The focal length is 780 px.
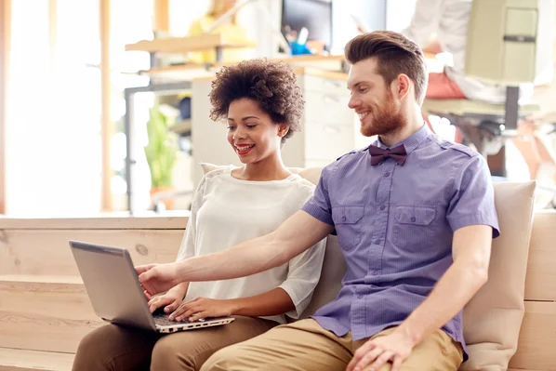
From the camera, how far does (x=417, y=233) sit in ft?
5.28

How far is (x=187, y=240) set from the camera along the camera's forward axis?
2.03 m

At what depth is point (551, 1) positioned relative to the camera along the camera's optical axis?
3.44 meters

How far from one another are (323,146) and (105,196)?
3.34 meters

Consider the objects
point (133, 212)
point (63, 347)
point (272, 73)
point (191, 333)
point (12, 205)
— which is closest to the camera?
point (191, 333)

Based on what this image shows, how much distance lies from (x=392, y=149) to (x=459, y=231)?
0.26 metres

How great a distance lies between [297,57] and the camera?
3.63 m

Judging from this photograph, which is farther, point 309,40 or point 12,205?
point 12,205

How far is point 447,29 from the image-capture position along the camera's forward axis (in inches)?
142

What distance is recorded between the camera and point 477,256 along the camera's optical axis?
4.84 feet

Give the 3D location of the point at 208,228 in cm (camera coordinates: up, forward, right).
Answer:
(-11, 193, -17)

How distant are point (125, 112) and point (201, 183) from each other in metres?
2.26

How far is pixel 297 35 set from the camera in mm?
4312

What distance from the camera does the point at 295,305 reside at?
5.90 feet

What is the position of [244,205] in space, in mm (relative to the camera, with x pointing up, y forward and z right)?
(-51, 1938, -84)

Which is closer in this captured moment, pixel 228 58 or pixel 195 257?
pixel 195 257

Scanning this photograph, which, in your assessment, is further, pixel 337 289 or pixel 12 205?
pixel 12 205

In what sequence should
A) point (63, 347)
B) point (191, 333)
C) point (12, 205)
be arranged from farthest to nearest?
point (12, 205) → point (63, 347) → point (191, 333)

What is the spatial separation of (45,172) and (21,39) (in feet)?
3.58

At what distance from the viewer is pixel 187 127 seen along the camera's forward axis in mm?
4707

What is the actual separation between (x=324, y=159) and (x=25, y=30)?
11.3 feet

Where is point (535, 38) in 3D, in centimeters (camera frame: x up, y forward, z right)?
(63, 337, 111)

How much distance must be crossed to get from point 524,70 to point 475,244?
2080 mm
